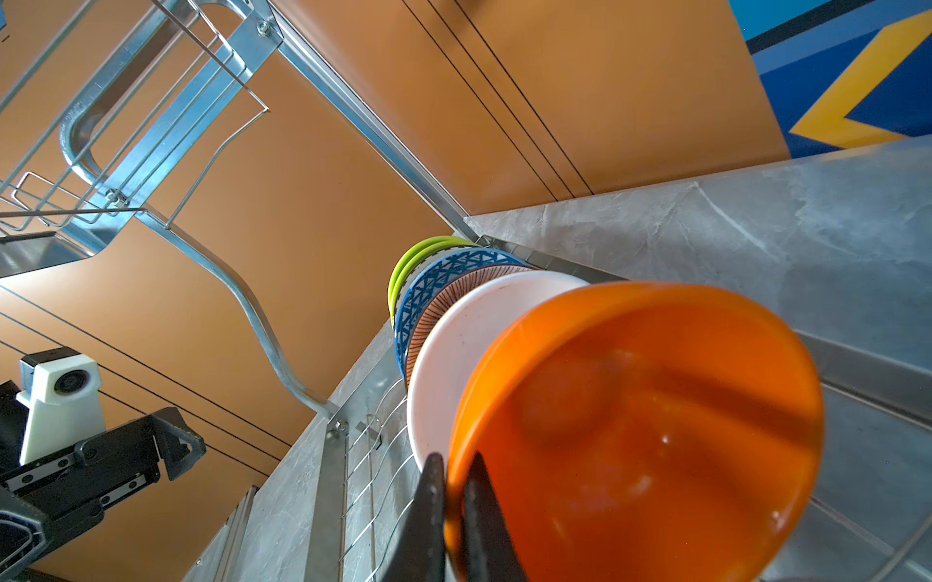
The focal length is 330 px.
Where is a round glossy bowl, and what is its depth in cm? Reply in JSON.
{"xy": [490, 308], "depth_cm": 14.8}
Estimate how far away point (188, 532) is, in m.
0.673
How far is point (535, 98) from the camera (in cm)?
38.0
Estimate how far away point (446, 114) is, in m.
0.526
